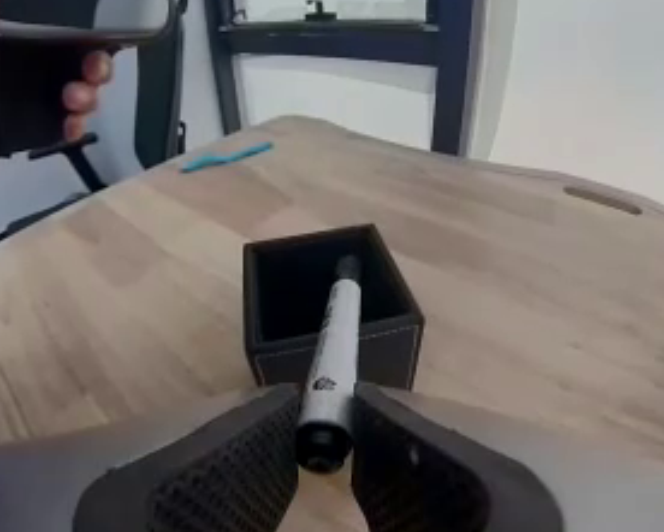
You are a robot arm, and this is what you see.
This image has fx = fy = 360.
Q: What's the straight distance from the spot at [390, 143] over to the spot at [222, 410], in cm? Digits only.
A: 62.7
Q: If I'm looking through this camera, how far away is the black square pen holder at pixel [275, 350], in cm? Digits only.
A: 16.6
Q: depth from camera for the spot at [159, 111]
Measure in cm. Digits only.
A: 77.1
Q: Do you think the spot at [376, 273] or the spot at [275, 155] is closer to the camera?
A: spot at [376, 273]
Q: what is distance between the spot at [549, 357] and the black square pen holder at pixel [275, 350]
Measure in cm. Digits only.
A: 24.0
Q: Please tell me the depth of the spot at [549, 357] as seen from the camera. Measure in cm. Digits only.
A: 28.0
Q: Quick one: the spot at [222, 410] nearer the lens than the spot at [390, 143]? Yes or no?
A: yes
